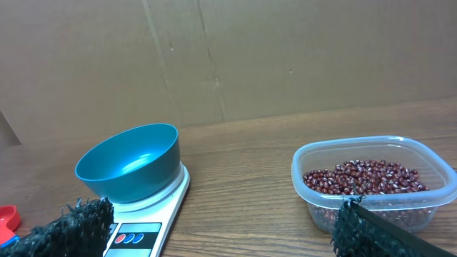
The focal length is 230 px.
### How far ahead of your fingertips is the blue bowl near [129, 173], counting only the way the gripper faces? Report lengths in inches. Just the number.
7.2

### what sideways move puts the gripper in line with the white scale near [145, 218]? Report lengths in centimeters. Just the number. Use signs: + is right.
-12.1

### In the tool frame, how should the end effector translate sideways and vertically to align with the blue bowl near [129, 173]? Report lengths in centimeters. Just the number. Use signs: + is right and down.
(-13.1, 11.4)

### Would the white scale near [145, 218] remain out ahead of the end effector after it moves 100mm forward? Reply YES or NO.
YES

